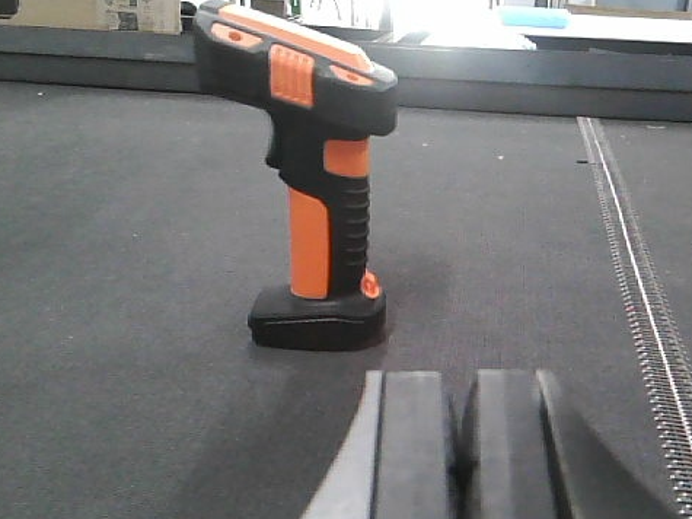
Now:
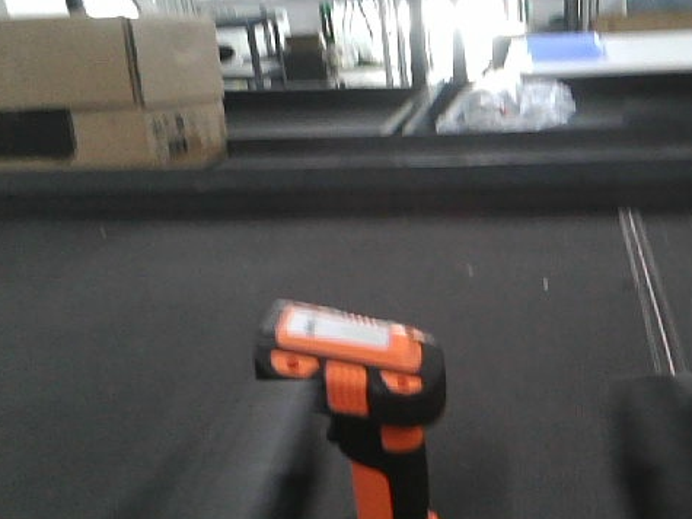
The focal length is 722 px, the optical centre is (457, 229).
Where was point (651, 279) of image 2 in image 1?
[606, 158]
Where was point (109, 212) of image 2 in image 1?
[49, 77]
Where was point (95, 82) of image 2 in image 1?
out of view
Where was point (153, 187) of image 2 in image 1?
[98, 53]
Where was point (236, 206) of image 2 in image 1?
[185, 81]
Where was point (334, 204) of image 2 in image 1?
hidden
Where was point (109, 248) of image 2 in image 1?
[45, 103]
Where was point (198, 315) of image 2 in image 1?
[135, 154]
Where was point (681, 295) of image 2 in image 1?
[634, 172]
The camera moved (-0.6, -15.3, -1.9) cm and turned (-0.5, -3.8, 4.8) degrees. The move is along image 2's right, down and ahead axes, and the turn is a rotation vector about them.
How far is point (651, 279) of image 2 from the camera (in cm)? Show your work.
Match in image 1: (606, 158)
Lens distortion: small
With the camera's turn undone = (606, 158) rotated by (0.5, 3.8, -4.8) degrees = (650, 136)
Disparity in y = 136 − 279 = -143 px
Pixels from centre = 136 − 229 = -93 px
Depth = (focal length × move down − pixels from centre × move ahead) ÷ disparity = (722 × (-15.3) − (-93) × (-1.9)) ÷ (-143) = (-11046.6 − 176.7) ÷ (-143) = -11223.3 ÷ (-143) = 78.5 cm
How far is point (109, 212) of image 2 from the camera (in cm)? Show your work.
Match in image 1: (49, 77)
Lens distortion: small
With the camera's turn undone = (49, 77) rotated by (0.5, 3.8, -4.8) degrees = (98, 107)
Disparity in y = 107 − 212 = -105 px
Pixels from centre = 107 − 229 = -122 px
Depth = (focal length × move down − pixels from centre × move ahead) ÷ disparity = (722 × (-15.3) − (-122) × (-1.9)) ÷ (-105) = (-11046.6 − 231.8) ÷ (-105) = -11278.4 ÷ (-105) = 107.4 cm
